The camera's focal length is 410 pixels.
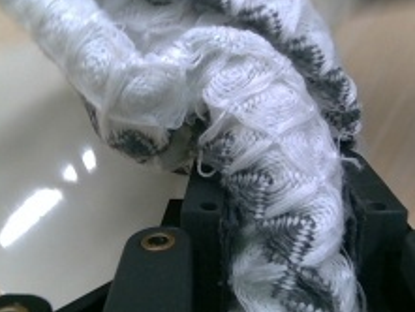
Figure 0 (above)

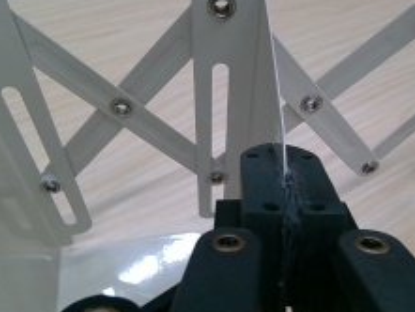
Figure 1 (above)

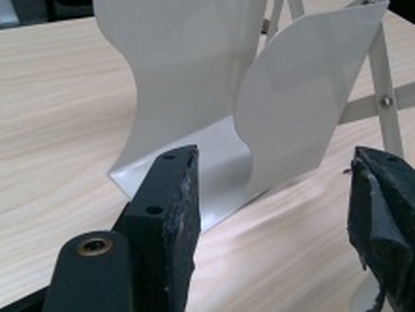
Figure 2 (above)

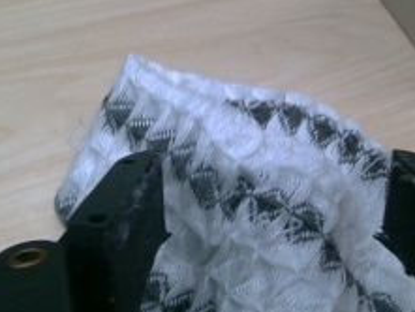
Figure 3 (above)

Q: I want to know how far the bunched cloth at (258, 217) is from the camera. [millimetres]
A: 100 mm
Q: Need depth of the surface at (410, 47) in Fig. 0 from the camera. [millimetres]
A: 182 mm
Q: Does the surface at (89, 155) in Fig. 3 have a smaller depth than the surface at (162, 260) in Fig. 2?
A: no
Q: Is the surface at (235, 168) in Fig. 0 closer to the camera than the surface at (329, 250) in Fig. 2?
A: yes
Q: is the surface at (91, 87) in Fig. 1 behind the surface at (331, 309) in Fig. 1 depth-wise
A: yes
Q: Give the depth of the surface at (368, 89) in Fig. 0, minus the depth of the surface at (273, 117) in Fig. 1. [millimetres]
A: 44 mm
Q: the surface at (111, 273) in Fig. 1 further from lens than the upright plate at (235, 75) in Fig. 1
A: yes
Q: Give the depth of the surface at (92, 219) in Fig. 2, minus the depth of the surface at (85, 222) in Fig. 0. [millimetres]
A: 161 mm
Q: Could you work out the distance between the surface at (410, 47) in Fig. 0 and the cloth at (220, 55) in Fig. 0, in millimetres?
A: 142 mm
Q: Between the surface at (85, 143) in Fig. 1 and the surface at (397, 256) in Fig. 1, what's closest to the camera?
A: the surface at (397, 256) in Fig. 1
